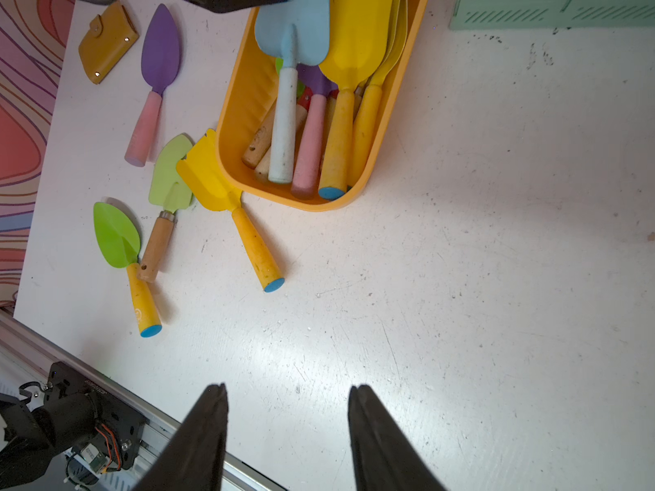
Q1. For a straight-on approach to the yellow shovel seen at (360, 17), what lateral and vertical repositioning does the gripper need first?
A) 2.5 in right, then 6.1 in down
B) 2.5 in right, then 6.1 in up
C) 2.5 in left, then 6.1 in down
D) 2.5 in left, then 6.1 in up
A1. B

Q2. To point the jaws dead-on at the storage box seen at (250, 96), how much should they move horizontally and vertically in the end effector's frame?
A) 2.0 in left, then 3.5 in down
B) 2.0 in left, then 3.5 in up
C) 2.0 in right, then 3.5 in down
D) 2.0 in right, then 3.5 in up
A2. B

